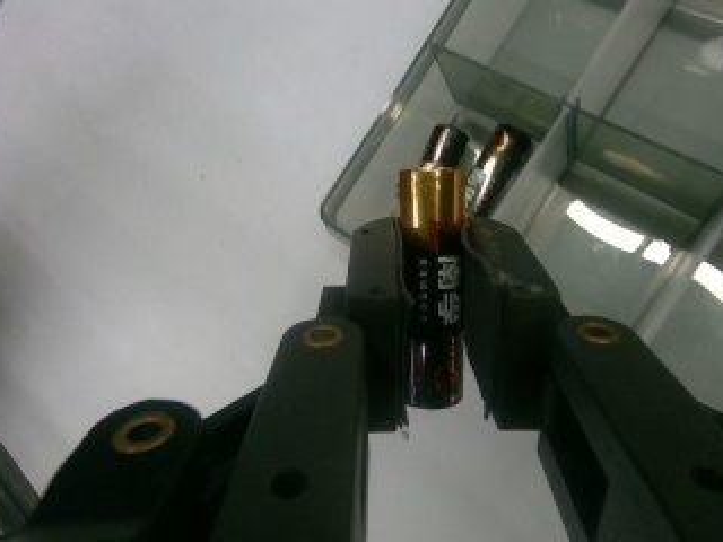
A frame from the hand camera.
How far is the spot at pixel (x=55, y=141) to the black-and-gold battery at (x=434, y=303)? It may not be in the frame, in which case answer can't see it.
26.6 centimeters
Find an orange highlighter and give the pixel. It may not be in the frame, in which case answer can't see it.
can't see it
